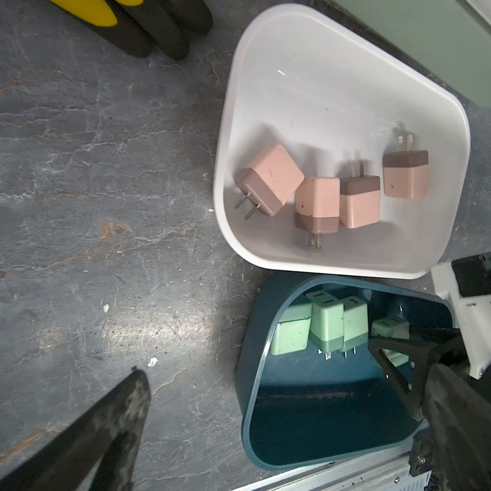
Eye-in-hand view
Question: which direction should the robot hand go, and how much, to face the dark teal storage box at (323, 410) straight on
a: right 1.8 inches, up 8.2 inches b: left 1.8 inches, down 8.2 inches c: right 1.8 inches, down 8.2 inches d: left 1.8 inches, up 8.2 inches
Answer: c: right 1.8 inches, down 8.2 inches

Question: Is the mint green plug at (326, 334) positioned to the left or right of the gripper in this frame?
a: left b: right
Answer: b: right

Question: How much does the wrist need to advance for the fingertips to be even with the dark teal storage box at (323, 410)?
a: 5.1 inches b: 3.6 inches c: 1.8 inches d: 2.5 inches
Answer: a: 5.1 inches

Question: aim check on the pinkish-tan plug at (271, 176), tolerance 0.5 inches
a: No b: Yes
Answer: a: No

